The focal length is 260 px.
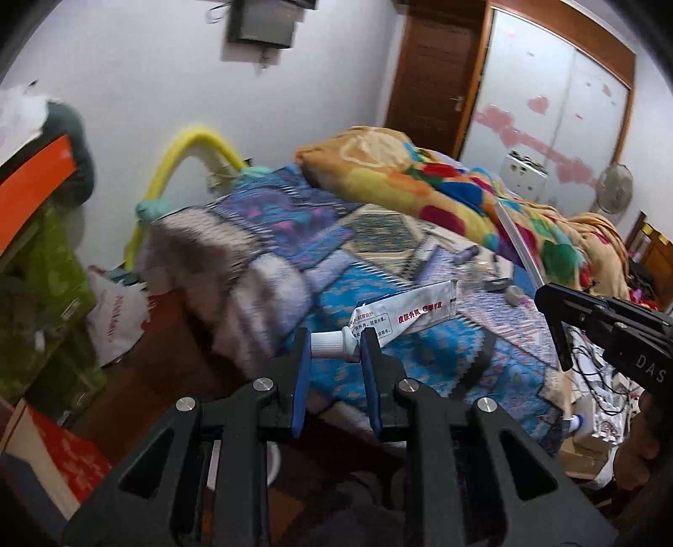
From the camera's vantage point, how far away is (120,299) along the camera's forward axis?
61.3 centimetres

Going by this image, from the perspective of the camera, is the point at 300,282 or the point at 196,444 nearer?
the point at 196,444

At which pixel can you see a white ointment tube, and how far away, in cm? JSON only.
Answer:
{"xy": [403, 314], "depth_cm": 14.0}

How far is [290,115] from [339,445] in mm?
1733

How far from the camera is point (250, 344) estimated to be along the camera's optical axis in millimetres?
378

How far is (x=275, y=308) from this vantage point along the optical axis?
362mm

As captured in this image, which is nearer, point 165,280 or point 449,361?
point 449,361

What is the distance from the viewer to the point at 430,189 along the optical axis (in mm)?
665

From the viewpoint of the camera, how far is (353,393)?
0.34 meters

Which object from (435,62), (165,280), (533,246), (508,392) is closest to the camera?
(508,392)

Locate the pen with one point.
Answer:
(517, 240)

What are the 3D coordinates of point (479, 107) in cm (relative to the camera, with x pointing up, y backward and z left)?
(139.7, -161.9, -120.8)

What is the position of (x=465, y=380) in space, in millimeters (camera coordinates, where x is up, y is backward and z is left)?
(-165, -332, -195)

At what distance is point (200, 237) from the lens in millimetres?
389

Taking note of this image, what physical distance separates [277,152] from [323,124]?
57.3cm

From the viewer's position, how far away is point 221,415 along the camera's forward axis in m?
0.07

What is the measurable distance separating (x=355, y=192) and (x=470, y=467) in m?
0.70

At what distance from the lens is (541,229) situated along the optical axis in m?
0.59

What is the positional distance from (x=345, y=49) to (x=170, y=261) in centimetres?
207.1
